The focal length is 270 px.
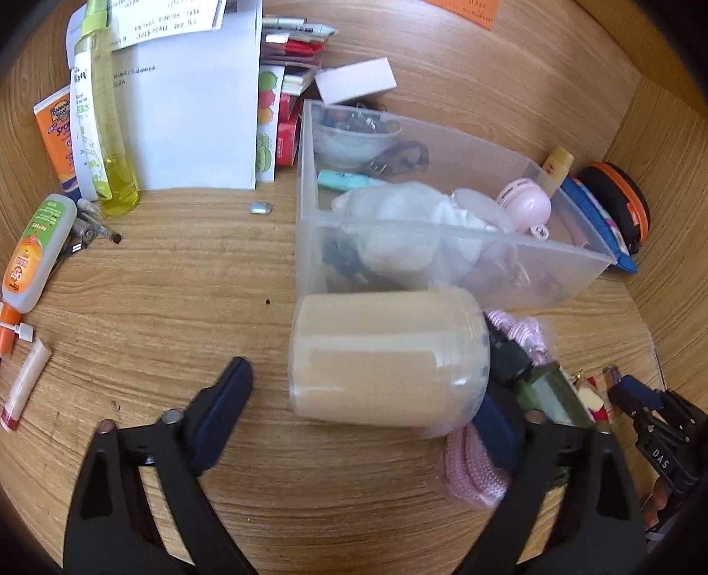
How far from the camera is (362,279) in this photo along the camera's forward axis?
12.6cm

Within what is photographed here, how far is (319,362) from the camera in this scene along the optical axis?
85 millimetres

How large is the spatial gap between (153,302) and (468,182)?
307mm

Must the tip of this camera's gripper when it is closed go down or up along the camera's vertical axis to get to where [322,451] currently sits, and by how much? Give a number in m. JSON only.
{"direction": "down", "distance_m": 0.042}

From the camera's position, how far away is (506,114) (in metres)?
0.279

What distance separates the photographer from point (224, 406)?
0.079 meters

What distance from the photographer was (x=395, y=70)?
242mm

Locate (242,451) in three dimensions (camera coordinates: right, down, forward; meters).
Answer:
(-0.052, 0.076, 0.102)

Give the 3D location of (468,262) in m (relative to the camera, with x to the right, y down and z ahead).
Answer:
(0.056, -0.012, 0.126)

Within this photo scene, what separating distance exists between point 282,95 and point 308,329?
19.5 centimetres

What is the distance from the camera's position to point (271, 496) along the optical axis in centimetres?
9.1

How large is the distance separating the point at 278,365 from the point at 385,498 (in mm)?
87

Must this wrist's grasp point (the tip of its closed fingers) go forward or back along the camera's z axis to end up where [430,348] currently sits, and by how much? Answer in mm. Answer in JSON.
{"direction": "back", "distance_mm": 47}

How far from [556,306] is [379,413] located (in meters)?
0.219

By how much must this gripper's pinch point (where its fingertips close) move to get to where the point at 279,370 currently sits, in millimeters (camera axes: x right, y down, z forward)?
(-38, 8, 1)

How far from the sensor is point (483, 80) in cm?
24.4

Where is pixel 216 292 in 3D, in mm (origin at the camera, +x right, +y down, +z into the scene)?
(-84, 3, 151)

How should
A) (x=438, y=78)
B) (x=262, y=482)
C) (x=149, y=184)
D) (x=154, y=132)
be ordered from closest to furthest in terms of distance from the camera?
(x=262, y=482), (x=154, y=132), (x=149, y=184), (x=438, y=78)

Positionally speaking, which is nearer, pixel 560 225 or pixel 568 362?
pixel 568 362

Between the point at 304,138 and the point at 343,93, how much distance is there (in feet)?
0.410

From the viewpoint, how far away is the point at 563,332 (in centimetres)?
18.8

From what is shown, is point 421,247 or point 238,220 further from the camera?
point 238,220

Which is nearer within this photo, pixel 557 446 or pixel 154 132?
pixel 557 446

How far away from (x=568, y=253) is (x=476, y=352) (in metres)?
0.113

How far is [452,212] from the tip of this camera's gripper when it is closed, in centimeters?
9.5

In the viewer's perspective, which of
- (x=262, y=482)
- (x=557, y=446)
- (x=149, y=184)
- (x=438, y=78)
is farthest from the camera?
(x=438, y=78)

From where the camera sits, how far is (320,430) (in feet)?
0.383
